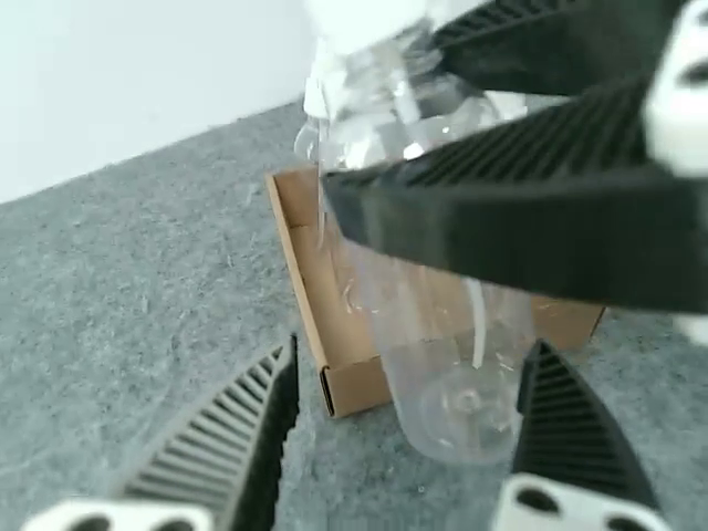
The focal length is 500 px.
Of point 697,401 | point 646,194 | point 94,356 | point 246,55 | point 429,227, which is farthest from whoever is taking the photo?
point 246,55

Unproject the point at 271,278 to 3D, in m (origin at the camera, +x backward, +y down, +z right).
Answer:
(-0.342, 0.005, -0.057)

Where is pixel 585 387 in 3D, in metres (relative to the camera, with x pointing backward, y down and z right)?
(-0.103, 0.024, 0.048)

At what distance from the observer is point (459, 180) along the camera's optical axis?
0.205ft

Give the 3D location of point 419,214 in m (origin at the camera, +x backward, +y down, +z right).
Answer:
(-0.066, -0.008, 0.009)

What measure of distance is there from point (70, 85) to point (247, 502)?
17.69 inches

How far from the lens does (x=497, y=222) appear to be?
56 mm

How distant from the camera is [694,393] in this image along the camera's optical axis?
23.1 centimetres

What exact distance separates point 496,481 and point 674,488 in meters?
0.073

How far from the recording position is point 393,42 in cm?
10.0

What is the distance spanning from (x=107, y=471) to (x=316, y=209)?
208mm

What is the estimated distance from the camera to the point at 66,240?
0.398 metres

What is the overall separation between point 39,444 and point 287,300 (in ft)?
0.517

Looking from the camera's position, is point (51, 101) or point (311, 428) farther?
point (51, 101)

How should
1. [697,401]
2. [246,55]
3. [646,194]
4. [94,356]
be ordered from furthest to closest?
[246,55] > [94,356] > [697,401] > [646,194]

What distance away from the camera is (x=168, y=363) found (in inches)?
11.88

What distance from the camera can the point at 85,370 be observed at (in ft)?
1.005

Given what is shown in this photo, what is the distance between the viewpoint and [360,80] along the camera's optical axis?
10.4cm

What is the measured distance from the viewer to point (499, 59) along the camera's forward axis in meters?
0.112

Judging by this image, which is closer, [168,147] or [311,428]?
[311,428]

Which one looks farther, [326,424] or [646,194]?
[326,424]

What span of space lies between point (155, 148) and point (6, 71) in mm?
131

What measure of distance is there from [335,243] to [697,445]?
9.06 inches
